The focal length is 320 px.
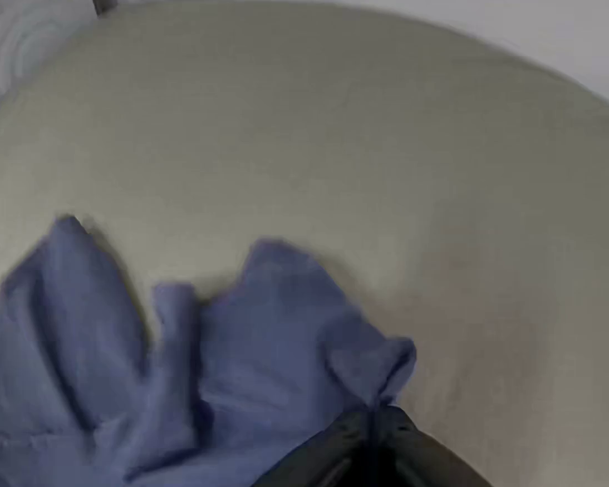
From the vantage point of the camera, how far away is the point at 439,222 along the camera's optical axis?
22.8 cm

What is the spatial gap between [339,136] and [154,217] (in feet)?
0.594

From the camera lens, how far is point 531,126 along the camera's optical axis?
298 mm

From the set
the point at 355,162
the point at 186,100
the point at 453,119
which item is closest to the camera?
the point at 355,162

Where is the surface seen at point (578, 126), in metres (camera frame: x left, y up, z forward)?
(-0.365, 0.179, 0.305)

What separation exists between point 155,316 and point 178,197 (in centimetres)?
10.5

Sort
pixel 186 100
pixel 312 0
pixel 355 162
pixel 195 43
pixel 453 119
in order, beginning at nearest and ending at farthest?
pixel 355 162 → pixel 453 119 → pixel 186 100 → pixel 195 43 → pixel 312 0

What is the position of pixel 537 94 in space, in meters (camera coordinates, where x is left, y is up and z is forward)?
(-0.326, 0.233, 0.347)

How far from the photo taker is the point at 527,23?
42.4cm

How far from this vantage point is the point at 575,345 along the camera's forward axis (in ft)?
0.524

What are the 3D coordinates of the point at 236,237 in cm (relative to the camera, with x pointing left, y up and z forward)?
(5.1, 0.5, 23.7)

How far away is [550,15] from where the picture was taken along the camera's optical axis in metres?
0.380

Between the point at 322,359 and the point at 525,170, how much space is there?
0.265m

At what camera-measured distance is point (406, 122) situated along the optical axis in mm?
299

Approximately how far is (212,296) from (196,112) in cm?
22.8

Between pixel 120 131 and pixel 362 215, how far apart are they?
311 mm

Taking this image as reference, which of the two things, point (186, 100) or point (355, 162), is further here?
point (186, 100)

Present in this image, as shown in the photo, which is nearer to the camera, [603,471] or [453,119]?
[603,471]

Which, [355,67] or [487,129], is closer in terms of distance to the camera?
[487,129]

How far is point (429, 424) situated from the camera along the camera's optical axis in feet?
0.506

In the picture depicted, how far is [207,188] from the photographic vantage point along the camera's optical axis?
267 mm

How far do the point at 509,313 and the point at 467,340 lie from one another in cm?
4.0

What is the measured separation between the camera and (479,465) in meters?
0.135
